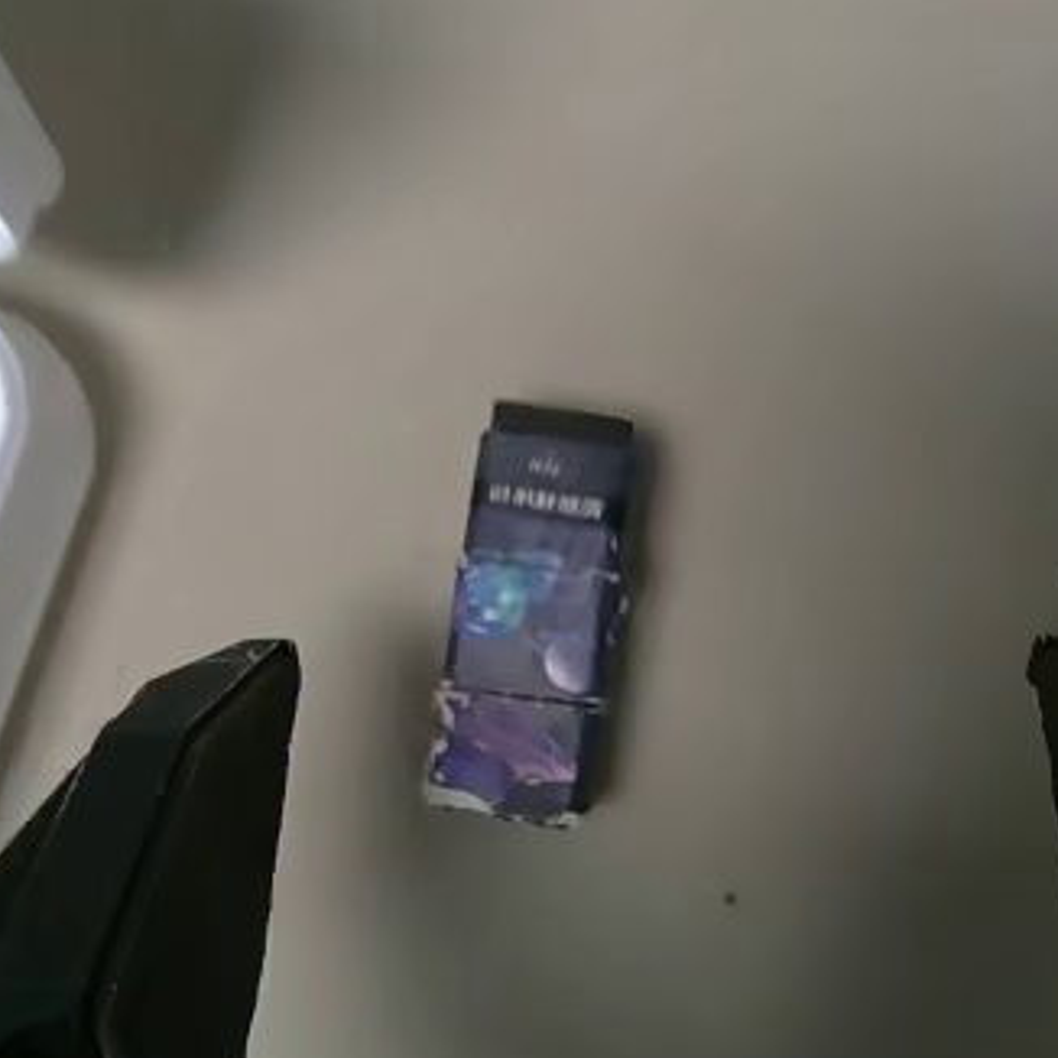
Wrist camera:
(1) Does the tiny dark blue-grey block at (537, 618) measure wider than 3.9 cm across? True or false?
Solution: false
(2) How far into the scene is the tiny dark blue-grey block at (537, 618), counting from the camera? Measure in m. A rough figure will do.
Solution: 0.13 m
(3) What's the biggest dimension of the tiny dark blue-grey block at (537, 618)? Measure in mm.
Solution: 43 mm
